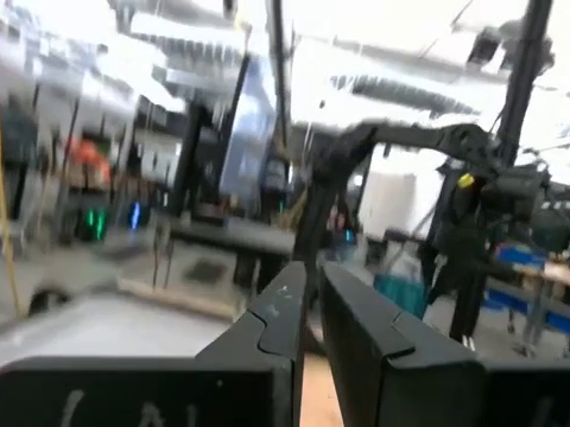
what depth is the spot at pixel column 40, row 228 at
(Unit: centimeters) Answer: Close to 451.8 cm.
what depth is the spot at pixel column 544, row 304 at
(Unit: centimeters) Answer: Close to 417.3 cm.
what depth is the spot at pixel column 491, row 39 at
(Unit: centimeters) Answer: Close to 413.1 cm.
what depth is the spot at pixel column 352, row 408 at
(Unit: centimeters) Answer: Close to 7.5 cm.
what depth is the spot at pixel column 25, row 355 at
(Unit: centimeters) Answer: Close to 50.9 cm.
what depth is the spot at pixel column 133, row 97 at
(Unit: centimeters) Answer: Close to 547.5 cm.
